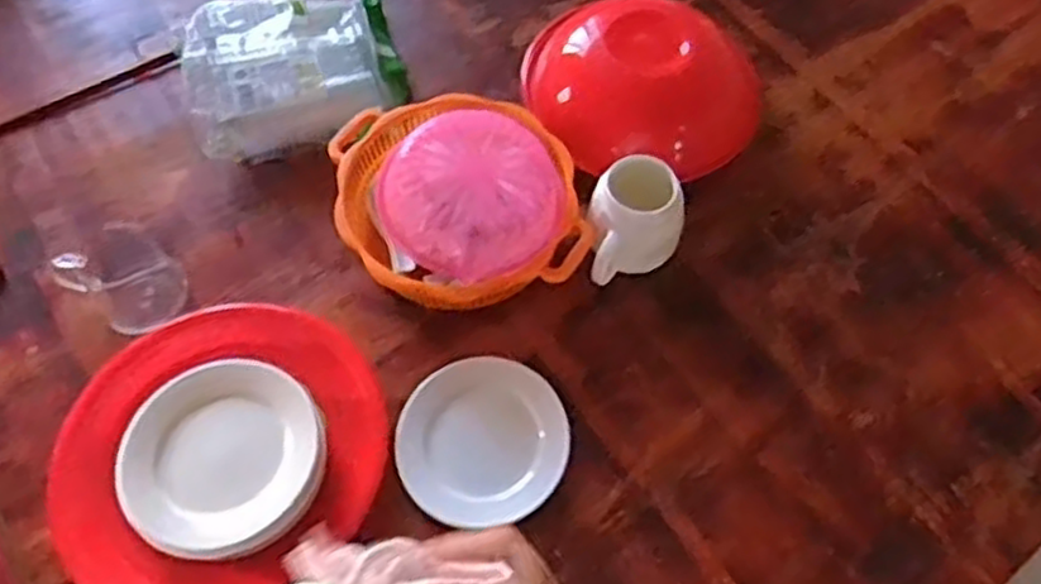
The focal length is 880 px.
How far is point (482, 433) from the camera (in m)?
0.723
